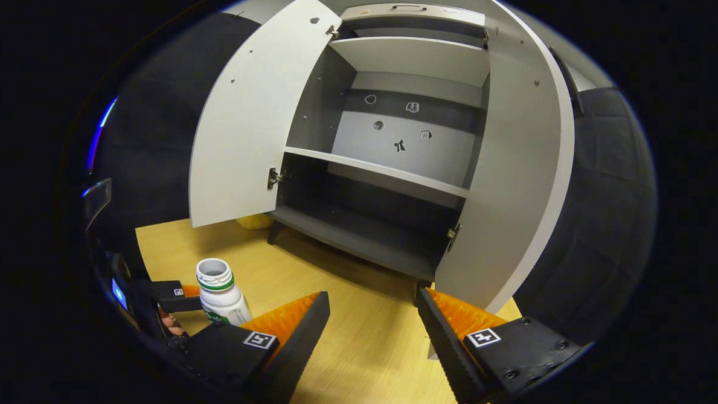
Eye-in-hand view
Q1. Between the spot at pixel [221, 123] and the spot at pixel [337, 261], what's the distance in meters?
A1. 0.497 m

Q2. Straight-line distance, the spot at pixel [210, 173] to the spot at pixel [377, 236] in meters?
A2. 0.452 m

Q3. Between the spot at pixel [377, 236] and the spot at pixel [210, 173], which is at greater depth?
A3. the spot at pixel [377, 236]

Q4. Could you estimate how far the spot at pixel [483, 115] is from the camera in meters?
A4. 0.406 m

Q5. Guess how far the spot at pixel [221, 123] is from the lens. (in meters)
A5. 0.279 m

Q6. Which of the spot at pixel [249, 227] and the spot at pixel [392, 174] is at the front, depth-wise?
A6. the spot at pixel [392, 174]

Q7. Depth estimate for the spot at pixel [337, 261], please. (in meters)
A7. 0.532 m

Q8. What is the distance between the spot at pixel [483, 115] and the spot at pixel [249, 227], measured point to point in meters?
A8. 0.821 m

